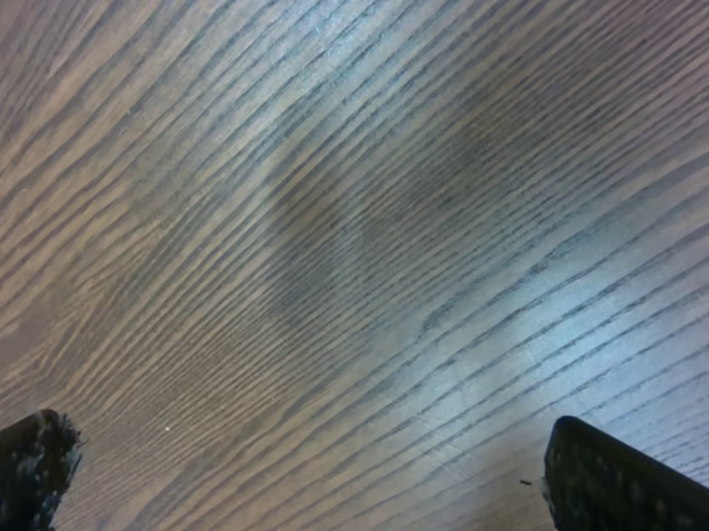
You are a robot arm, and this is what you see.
Q1. distance camera the spot at [146, 474]
A1. 0.251 m

Q2. Kindly provide the distance between the spot at [690, 317] and the spot at [146, 474].
A2. 0.262 m

Q3. From this vantage point, how far off is the spot at [68, 188]?
A3. 0.190 m

Q4. the depth at the spot at [276, 443]?
A4. 0.232 m

Q5. What is the Euclidean distance between the spot at [68, 188] and the spot at [276, 443]?
A5. 0.150 m

Q6. Depth check: is the spot at [34, 463] in front of the spot at [368, 422] from the camera's point of view?
A6. yes

Q7. How far is it from the spot at [34, 463] over to the spot at [278, 447]?
A7. 0.166 m

Q8. Report the depth value at the spot at [278, 447].
A8. 0.233 m

